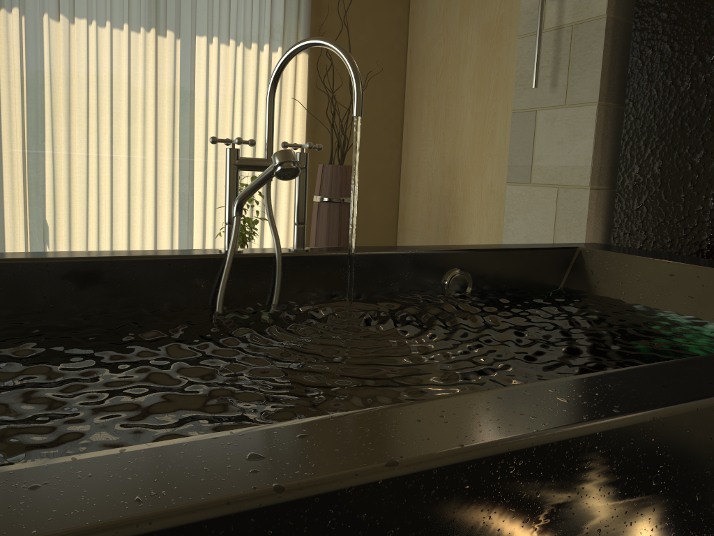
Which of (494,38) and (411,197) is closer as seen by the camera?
(494,38)

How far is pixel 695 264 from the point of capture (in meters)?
1.52

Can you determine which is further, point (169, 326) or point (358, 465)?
point (169, 326)

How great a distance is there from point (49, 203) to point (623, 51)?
271cm

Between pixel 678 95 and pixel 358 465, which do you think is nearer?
pixel 358 465

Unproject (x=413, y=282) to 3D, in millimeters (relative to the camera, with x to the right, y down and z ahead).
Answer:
(142, 60, 1559)

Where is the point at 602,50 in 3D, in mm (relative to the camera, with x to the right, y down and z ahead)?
(895, -757, 2252)

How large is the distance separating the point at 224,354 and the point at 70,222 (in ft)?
8.24

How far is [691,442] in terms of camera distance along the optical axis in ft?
1.77

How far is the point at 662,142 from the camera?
6.79 ft

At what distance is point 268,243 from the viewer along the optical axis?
3.69 meters

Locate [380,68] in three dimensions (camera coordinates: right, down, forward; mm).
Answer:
(148, -1203, 3906)

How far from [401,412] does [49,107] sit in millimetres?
3120

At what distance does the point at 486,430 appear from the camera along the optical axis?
453 millimetres

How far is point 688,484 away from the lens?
1.79ft

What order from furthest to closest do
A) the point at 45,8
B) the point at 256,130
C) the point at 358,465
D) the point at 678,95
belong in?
the point at 256,130 → the point at 45,8 → the point at 678,95 → the point at 358,465

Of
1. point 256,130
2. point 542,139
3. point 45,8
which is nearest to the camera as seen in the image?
point 542,139

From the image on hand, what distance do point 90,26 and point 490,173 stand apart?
85.1 inches

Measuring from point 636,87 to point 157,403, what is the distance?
2.00 metres

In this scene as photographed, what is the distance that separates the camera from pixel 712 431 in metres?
0.55

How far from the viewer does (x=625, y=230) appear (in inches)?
86.8

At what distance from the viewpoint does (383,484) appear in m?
0.39

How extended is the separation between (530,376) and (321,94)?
3066 millimetres
